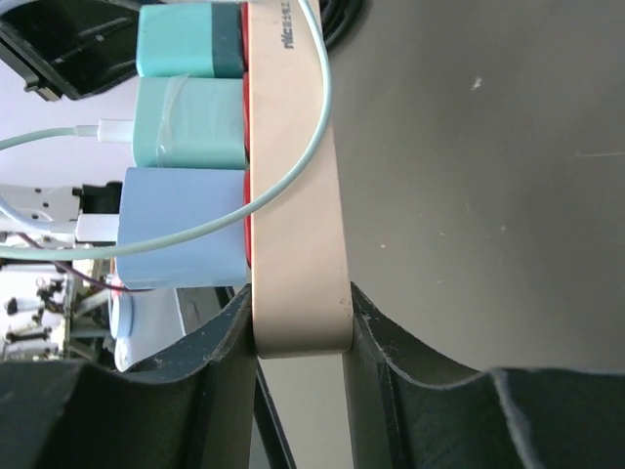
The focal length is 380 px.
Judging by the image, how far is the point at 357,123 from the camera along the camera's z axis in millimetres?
278

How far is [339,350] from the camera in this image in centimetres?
11.5

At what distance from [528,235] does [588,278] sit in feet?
0.098

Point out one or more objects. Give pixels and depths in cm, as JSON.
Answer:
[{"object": "power strip", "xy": [298, 244], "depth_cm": 11.6}]

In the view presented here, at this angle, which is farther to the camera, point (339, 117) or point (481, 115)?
point (339, 117)

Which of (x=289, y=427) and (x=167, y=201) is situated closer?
(x=167, y=201)

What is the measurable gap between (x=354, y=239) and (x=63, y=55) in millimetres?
200

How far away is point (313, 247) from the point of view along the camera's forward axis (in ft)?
0.382

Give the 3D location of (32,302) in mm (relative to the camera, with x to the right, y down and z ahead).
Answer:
(-2297, 531, 3106)

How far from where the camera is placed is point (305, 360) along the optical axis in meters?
0.314

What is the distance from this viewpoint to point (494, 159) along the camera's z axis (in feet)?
0.621

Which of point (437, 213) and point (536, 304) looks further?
point (437, 213)

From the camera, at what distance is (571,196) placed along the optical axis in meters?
0.159

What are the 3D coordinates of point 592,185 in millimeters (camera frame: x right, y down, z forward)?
(114, -21, 153)

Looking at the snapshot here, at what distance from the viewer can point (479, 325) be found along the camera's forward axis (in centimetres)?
18.9

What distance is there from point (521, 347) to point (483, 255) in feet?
0.150

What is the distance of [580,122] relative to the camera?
15.9cm

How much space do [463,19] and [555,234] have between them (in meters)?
0.130
